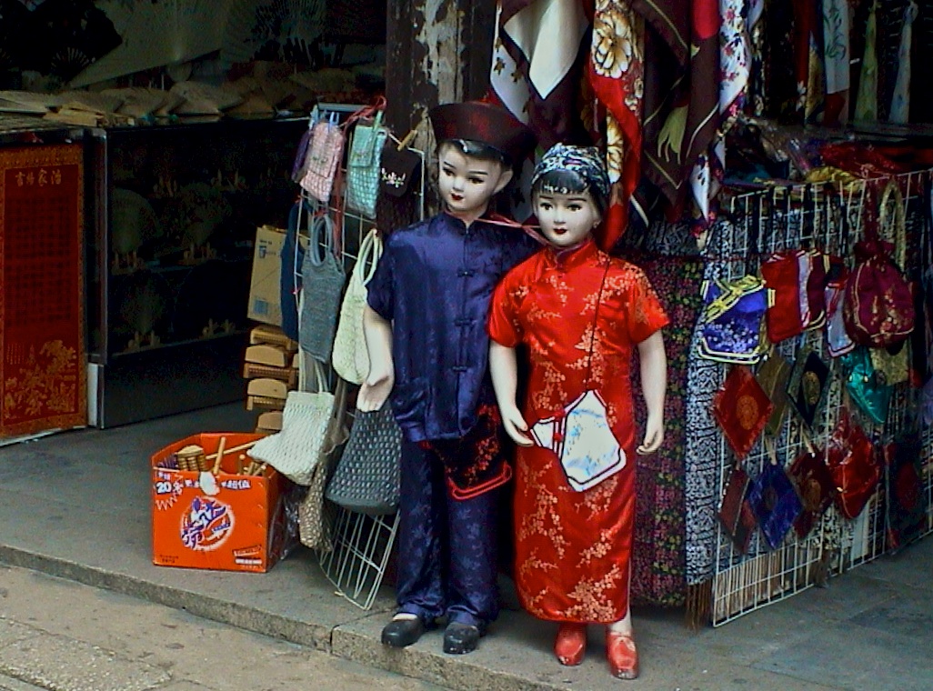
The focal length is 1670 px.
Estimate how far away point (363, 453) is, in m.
5.54
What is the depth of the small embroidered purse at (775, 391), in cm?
550.0
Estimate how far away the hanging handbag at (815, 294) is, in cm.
551.6
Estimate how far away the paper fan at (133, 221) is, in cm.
813.3
